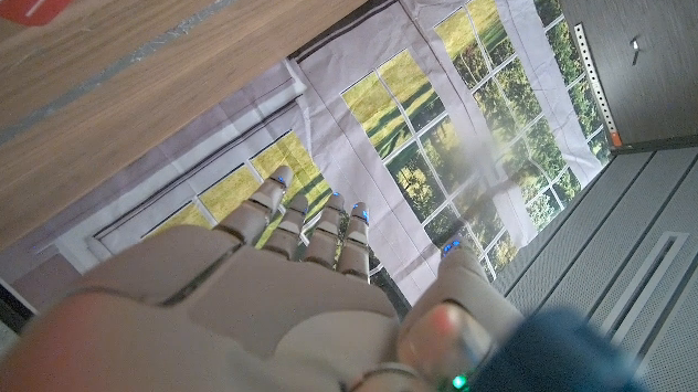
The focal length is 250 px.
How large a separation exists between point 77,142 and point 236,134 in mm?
248

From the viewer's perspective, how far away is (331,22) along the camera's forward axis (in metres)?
0.602

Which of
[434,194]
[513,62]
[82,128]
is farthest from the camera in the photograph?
[513,62]

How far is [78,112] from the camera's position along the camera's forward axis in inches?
12.17

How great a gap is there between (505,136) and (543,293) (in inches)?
41.25

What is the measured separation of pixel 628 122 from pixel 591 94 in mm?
1230

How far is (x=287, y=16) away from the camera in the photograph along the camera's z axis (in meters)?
0.448

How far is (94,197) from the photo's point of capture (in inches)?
19.24

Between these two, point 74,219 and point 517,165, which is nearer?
point 74,219

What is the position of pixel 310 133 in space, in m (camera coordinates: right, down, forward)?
(-0.091, -0.138, 0.598)

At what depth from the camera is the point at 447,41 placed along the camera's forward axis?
2.264 ft

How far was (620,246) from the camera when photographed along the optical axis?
4.171 ft

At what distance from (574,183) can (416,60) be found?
0.663 meters

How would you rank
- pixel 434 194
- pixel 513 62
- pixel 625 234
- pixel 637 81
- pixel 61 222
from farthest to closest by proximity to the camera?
pixel 637 81 → pixel 625 234 → pixel 513 62 → pixel 434 194 → pixel 61 222

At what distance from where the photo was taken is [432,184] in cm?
68.6

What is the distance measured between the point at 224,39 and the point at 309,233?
1.260 feet

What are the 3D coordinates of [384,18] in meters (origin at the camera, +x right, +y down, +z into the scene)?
(0.095, -0.429, 0.660)

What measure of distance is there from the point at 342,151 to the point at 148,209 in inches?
16.83

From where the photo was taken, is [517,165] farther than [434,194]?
Yes

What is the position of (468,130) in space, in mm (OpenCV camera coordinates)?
(343, -171, 707)

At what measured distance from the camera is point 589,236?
1.405 meters

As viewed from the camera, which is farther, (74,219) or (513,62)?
(513,62)

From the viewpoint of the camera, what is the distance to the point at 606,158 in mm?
887
